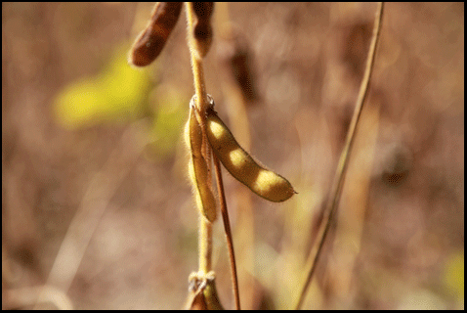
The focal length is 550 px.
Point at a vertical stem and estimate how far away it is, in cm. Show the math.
Pixel: (205, 245)
Endpoints: (202, 216), (205, 272)
Apparent size = √((205 − 202)² + (272 − 216)²) = 56 px
Physical size ≈ 2.1 cm
Distance = focal length × physical size ÷ apparent size = 550 × 2.1 ÷ 56 = 20.6 cm
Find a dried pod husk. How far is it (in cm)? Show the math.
Pixel: (199, 167)
Endpoints: (191, 99), (211, 222)
Apparent size = √((211 − 191)² + (222 − 99)²) = 125 px
Physical size ≈ 4.3 cm
Distance = focal length × physical size ÷ apparent size = 550 × 4.3 ÷ 125 = 18.9 cm
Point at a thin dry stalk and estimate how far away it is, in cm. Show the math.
Pixel: (227, 231)
Endpoints: (213, 155), (238, 309)
Apparent size = √((238 − 213)² + (309 − 155)²) = 156 px
Physical size ≈ 5.7 cm
Distance = focal length × physical size ÷ apparent size = 550 × 5.7 ÷ 156 = 20.1 cm
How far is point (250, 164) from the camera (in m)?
0.187
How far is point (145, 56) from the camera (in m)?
0.191
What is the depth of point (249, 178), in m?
0.187
